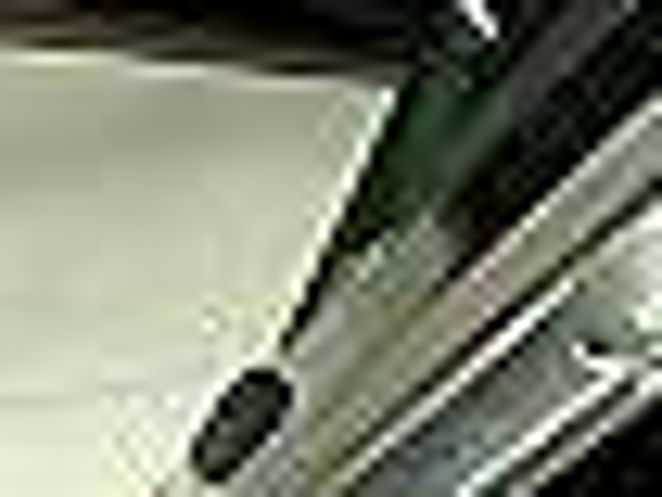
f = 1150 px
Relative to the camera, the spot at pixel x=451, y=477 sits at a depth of 13.8 inches.
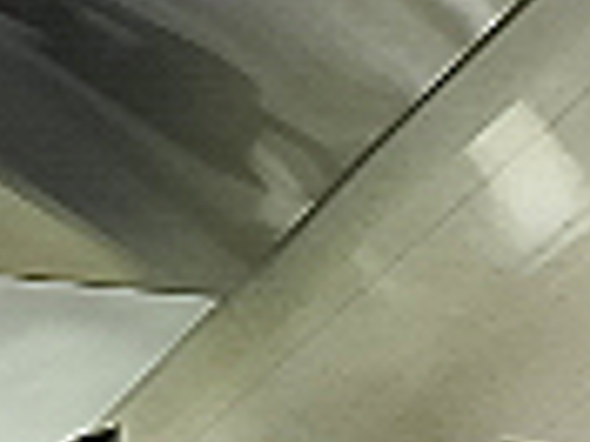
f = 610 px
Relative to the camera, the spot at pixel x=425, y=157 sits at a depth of 34.4 inches.
